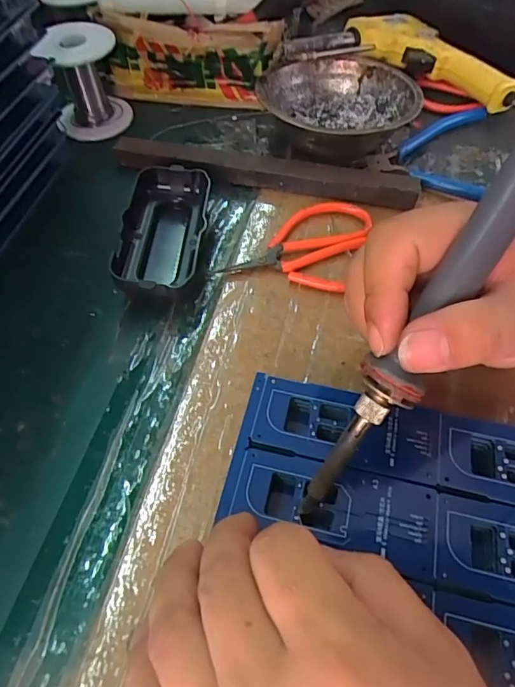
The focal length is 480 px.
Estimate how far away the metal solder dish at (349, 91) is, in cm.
39.0
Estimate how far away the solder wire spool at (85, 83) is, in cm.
40.0
